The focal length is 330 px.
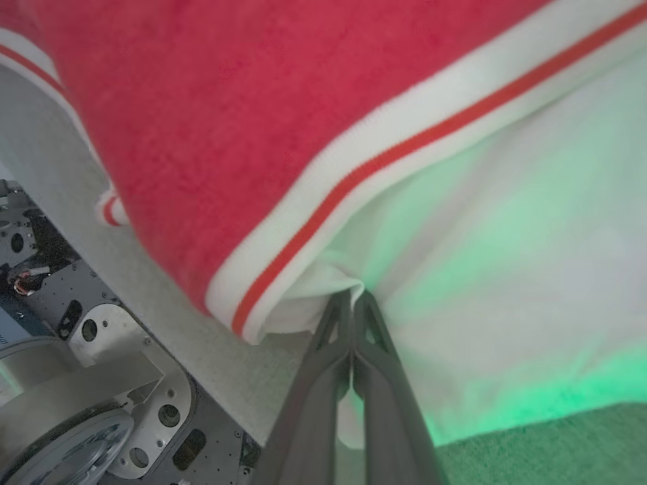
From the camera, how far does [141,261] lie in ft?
0.476

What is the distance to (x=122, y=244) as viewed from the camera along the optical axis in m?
0.149

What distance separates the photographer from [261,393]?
0.394 feet

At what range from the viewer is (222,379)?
0.127 metres
